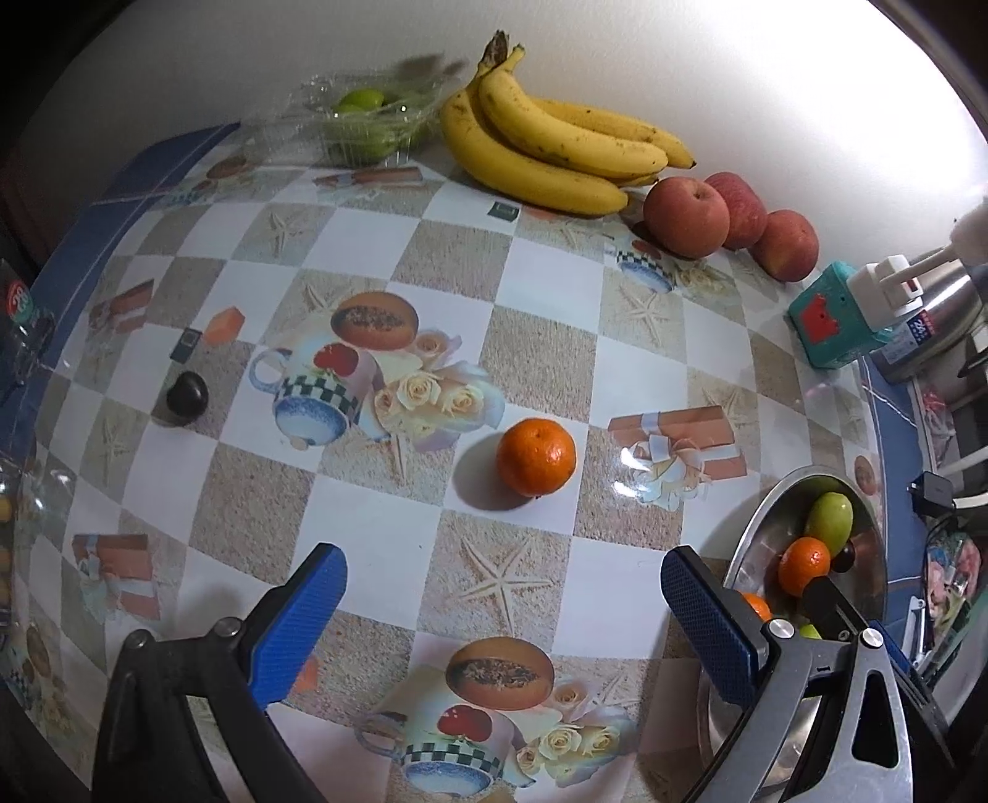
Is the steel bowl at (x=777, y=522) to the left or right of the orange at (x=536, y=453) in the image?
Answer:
right
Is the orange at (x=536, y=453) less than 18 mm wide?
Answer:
no
